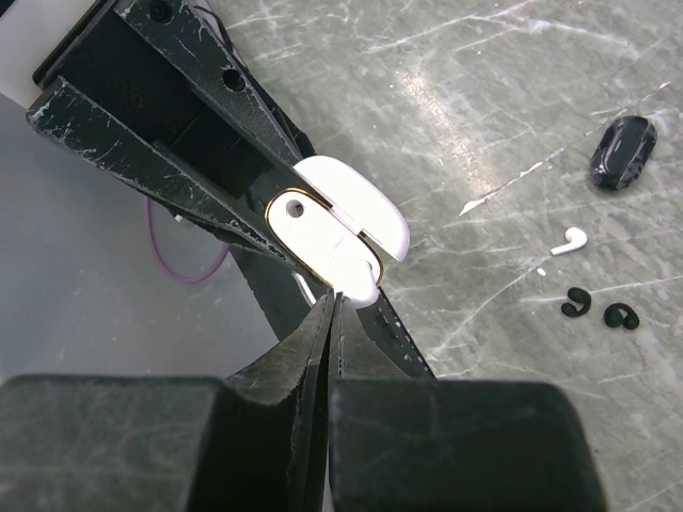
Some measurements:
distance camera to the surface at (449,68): 416 millimeters
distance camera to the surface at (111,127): 157 millimeters
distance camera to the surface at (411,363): 402 millimeters
